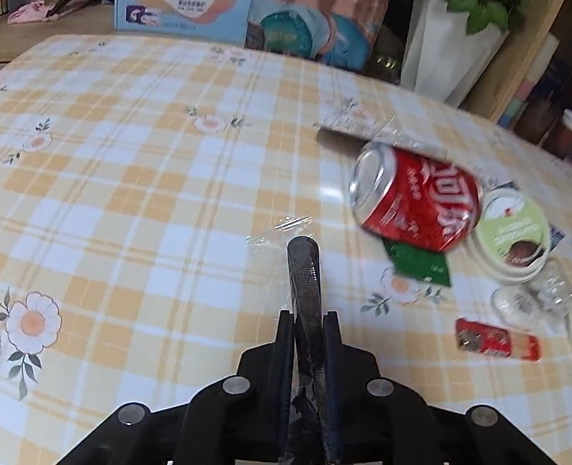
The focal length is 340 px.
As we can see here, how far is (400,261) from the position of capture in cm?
23.0

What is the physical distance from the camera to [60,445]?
0.12 meters

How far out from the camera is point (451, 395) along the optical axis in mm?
180

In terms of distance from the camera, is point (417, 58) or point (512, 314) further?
point (417, 58)

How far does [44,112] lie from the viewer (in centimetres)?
27.4

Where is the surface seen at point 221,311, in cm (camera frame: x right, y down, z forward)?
(-3.7, 4.5, 19.1)

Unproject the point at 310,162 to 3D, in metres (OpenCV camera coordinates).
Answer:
(0.022, -0.061, 0.298)

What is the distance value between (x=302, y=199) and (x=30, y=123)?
281 millimetres

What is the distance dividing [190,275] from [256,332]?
5.3 centimetres

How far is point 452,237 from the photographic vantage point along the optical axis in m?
0.23

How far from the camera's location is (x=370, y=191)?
236 millimetres

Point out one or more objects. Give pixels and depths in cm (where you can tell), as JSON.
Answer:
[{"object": "table", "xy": [114, 174], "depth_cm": 23.9}, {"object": "round green-lidded tub", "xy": [512, 233], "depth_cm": 24.8}, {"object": "little red packet", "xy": [498, 344], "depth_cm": 20.0}, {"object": "small green packet", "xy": [420, 260], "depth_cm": 23.5}, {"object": "squashed red can", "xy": [414, 202], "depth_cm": 23.9}, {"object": "black plastic fork", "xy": [306, 308]}]

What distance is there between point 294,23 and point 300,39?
0.088 feet

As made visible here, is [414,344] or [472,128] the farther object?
[472,128]

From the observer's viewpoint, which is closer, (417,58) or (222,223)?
(222,223)

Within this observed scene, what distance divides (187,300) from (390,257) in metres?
0.14

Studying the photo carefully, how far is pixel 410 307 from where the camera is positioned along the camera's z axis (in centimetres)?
21.9

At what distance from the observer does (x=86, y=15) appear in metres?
0.57
